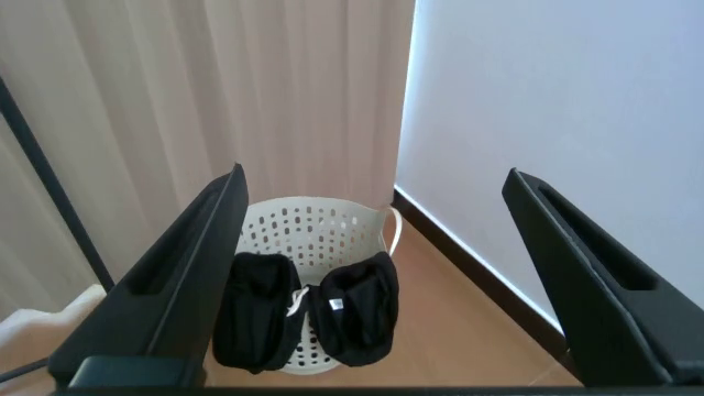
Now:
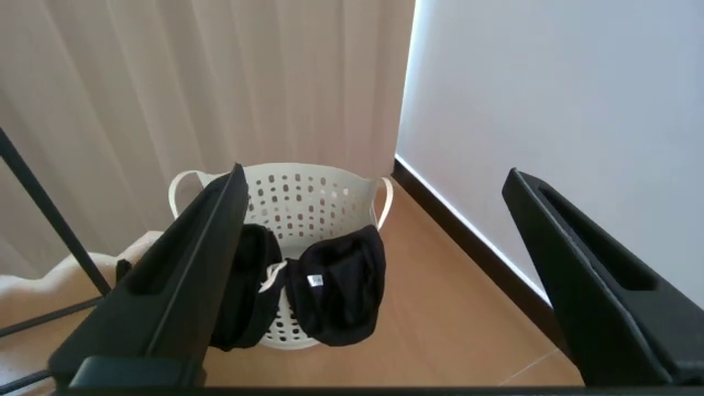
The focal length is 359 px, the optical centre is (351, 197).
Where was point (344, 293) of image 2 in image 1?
[362, 315]
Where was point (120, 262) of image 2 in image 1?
hidden
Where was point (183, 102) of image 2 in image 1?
[202, 143]
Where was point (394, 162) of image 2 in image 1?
[393, 192]
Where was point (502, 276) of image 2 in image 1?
[503, 298]
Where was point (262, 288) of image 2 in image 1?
[289, 312]
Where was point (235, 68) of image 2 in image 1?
[251, 111]
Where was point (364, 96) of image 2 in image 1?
[367, 132]
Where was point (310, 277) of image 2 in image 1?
[332, 301]
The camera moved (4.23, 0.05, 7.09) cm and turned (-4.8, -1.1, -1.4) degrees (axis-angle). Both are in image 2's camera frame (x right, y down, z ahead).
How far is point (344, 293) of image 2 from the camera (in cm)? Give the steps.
Match in image 1: (362, 315)
Lens distortion: small
With the camera's turn undone = (362, 315) rotated by (4.8, 1.1, 1.4) degrees = (366, 283)
Shift in x = 366 - 344 = 22 px
Pixels from centre = 366 - 351 = 15 px
Depth = (focal length · move right - pixels from centre · move ahead) / shift = (359 · 4.23 - 15 · 7.09) / 22 = (1518.57 - 106.35) / 22 = 1412.22 / 22 = 64.2 cm
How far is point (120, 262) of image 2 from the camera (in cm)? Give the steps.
Match in image 1: hidden, so can't triangulate
Estimated depth ≈ 102.7 cm
